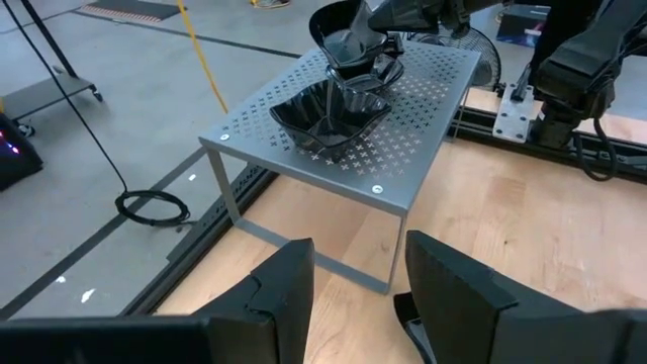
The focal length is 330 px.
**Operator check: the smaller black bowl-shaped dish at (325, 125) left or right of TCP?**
left

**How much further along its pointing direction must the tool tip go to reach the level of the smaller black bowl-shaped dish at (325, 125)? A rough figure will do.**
10 in

